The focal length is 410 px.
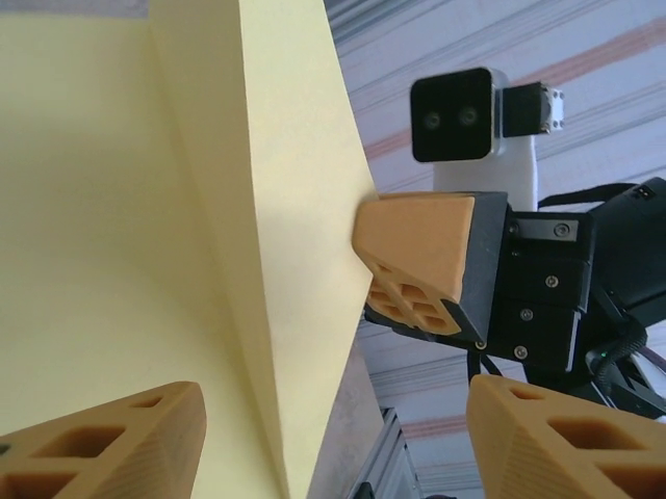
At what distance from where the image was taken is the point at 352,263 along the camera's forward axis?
12.7 centimetres

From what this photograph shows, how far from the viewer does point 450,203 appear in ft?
0.412

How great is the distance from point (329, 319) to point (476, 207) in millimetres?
58

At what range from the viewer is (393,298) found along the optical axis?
0.145 m

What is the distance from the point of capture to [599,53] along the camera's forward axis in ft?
1.997

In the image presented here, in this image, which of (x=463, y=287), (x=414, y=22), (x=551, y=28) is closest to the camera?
(x=463, y=287)

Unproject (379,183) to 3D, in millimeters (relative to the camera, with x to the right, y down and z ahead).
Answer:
(92, -116, 742)

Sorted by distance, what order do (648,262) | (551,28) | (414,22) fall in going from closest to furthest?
1. (648,262)
2. (551,28)
3. (414,22)

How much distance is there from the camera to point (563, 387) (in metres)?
0.233

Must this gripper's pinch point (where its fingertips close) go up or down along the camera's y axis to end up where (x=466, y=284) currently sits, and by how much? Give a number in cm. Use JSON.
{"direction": "up", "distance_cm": 2.2}

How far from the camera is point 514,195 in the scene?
195 millimetres

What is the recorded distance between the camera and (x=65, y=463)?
2.37 inches

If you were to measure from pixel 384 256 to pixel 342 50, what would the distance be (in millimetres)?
726

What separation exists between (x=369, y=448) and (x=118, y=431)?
63.7 cm

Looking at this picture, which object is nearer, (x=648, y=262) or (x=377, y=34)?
(x=648, y=262)

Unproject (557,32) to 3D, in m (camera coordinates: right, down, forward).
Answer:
(0.357, -0.335, 0.627)

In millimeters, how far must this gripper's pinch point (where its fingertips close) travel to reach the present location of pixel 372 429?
628

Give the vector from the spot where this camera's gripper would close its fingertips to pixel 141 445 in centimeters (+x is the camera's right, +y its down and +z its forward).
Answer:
(-3.2, -0.2, -2.8)

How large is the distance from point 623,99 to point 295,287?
70.6 cm

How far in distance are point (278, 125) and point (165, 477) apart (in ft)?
0.257

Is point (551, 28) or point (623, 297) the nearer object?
point (623, 297)

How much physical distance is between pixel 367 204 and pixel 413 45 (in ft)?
2.249

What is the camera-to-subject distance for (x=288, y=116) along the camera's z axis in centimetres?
10.1

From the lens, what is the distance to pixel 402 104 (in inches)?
28.32

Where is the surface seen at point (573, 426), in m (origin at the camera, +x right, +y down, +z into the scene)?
(0.043, 0.032, 0.071)

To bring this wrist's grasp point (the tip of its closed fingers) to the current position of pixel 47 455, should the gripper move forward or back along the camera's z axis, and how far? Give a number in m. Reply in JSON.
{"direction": "back", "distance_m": 0.029}
